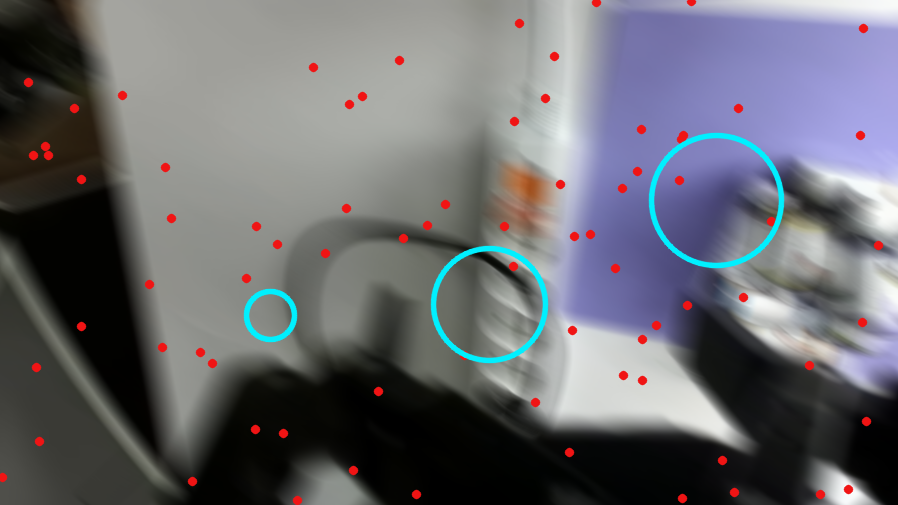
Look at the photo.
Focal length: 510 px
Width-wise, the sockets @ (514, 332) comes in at 4.2 centimeters.
